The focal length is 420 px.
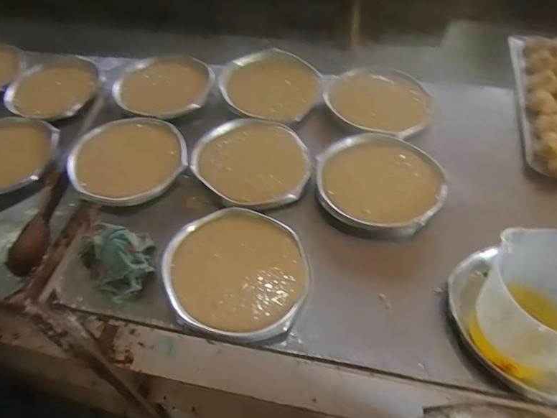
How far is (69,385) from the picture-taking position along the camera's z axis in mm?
1078

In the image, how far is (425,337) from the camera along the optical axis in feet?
1.813

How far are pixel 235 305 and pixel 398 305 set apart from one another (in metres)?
0.222

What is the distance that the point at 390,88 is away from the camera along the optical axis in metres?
0.839

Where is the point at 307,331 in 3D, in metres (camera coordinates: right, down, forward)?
(0.036, 0.156, 0.538)

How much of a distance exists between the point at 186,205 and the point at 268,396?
1.205ft

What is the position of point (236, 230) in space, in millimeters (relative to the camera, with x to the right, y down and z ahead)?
(-62, 31, 605)

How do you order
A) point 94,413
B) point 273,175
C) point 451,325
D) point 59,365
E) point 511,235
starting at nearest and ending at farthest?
point 511,235, point 451,325, point 273,175, point 59,365, point 94,413

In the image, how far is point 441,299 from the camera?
1.914 ft

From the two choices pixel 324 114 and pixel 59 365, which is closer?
pixel 324 114

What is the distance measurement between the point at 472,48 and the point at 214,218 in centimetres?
241.6

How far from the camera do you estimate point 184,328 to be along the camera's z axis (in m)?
0.527

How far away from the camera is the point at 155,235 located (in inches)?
25.26

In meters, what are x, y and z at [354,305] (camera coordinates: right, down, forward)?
(0.102, 0.131, 0.578)

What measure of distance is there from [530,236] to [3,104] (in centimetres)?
93.8

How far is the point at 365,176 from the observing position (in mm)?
701

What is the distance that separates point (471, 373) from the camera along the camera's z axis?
1.707 feet

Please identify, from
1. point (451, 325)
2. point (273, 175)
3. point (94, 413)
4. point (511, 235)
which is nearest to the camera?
point (511, 235)

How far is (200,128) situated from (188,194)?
177 mm

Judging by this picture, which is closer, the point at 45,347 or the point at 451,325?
the point at 451,325

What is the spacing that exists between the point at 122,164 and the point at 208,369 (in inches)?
15.93

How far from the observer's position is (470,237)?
2.153 feet

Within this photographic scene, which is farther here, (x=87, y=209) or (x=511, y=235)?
(x=87, y=209)
